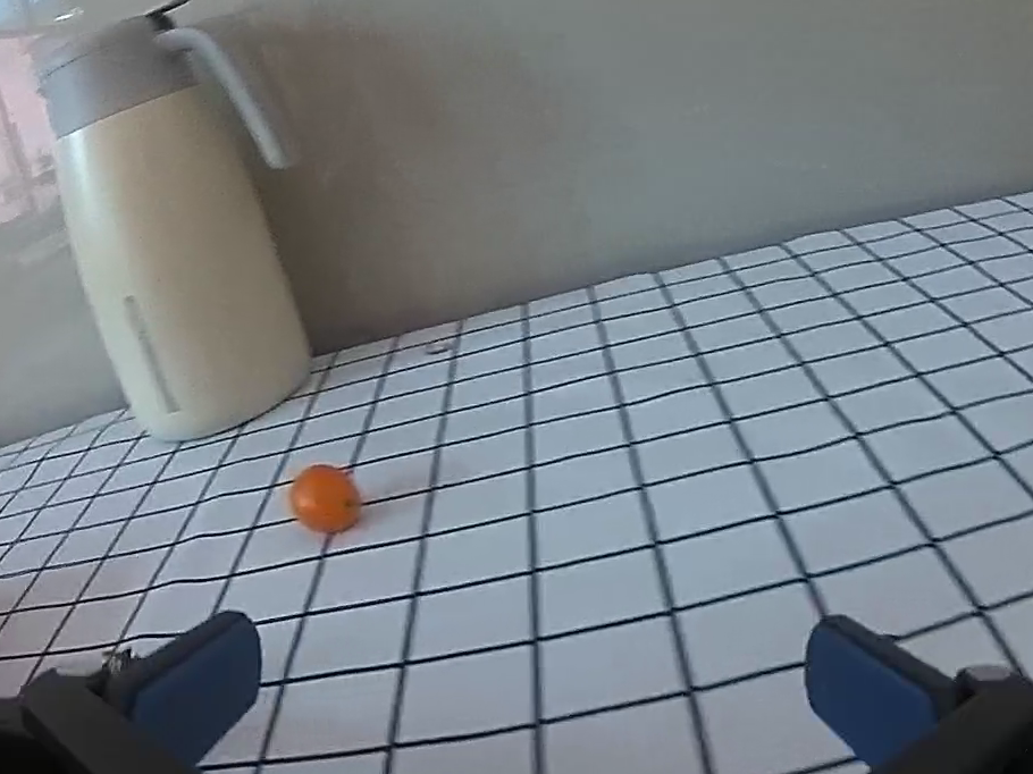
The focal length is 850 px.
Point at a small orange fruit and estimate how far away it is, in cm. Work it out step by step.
Pixel: (326, 498)
Edge pixels: (325, 464), (325, 533)
Apparent size = 533 - 464 = 69 px
Real size ≈ 3.1 cm
Distance = focal length · real size / apparent size = 850 · 3.1 / 69 = 38.2 cm
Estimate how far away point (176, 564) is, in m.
0.385
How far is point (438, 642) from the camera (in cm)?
29.0
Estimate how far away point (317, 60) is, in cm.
53.6
